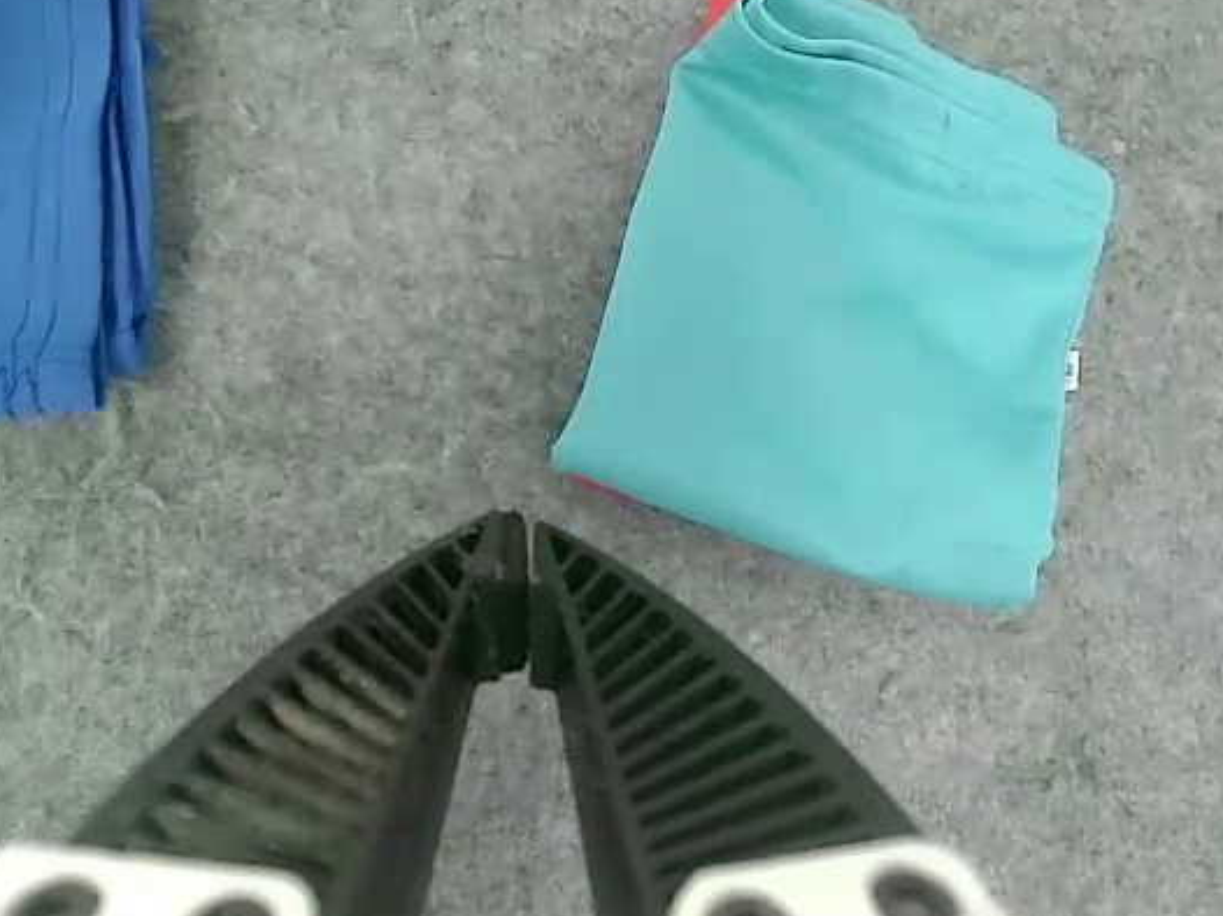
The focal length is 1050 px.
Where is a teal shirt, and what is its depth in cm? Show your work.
Position in the image: (863, 245)
Opposite edges: (786, 551), (942, 54)
Span in pixels = sqrt((942 - 786)^2 + (551 - 54)^2) = 521 px
Real span ≈ 15.4 cm
Depth = focal length * real span / span in pixels = 1050 * 15.4 / 521 = 31.0 cm
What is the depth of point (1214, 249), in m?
0.398
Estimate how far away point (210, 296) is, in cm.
29.5
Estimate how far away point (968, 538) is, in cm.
30.0
